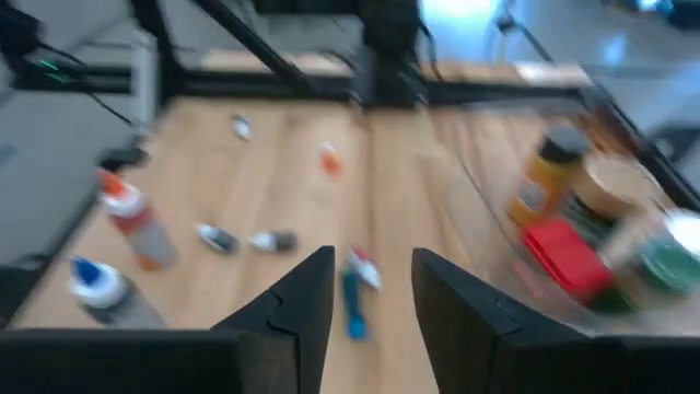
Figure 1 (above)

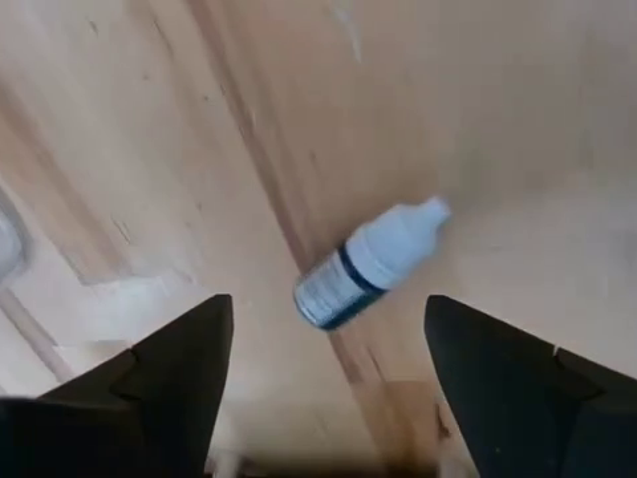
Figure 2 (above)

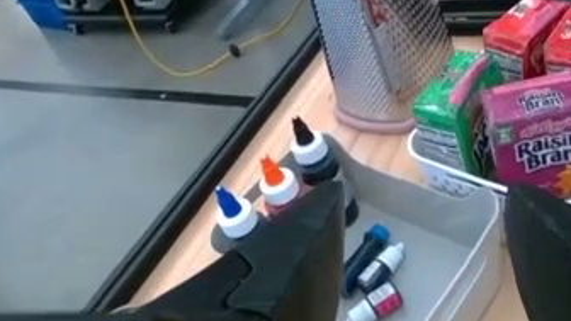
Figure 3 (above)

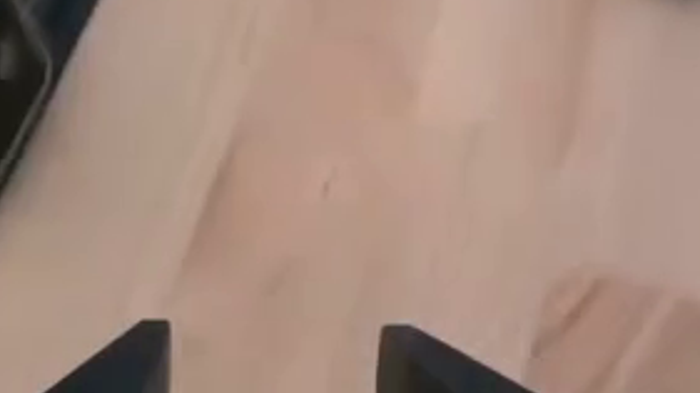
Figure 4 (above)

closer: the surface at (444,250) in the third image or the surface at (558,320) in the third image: The surface at (558,320) in the third image
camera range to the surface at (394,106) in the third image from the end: 10.8cm
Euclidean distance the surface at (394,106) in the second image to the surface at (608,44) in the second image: 4.5cm
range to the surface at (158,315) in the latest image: 20.7cm
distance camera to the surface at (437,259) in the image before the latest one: 44.1cm
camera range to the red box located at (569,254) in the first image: 28.8cm
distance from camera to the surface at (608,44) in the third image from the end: 9.3cm
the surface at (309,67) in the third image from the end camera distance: 10.7cm
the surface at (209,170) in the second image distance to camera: 12.9cm
